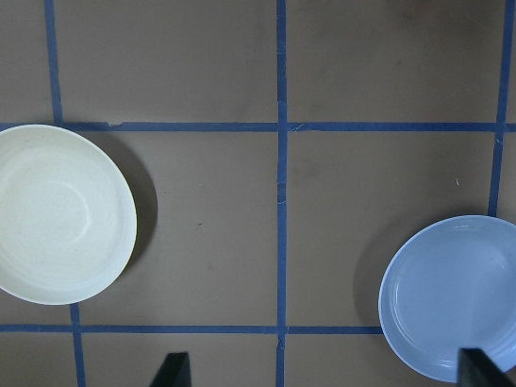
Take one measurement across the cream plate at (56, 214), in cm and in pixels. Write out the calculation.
Actual span ~ 20.0 cm
Edge pixels: (60, 128), (60, 305)
Span in the image = 305 - 128 = 177 px
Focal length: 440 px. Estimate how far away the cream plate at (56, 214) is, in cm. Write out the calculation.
Distance = focal length * actual span / span in the image = 440 * 20.0 / 177 = 49.7 cm
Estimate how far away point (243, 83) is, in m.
0.473
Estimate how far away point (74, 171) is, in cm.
48.5
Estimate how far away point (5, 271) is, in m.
0.501
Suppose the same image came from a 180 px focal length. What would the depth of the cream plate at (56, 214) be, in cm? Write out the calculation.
Distance = focal length * actual span / span in the image = 180 * 20.0 / 177 = 20.3 cm
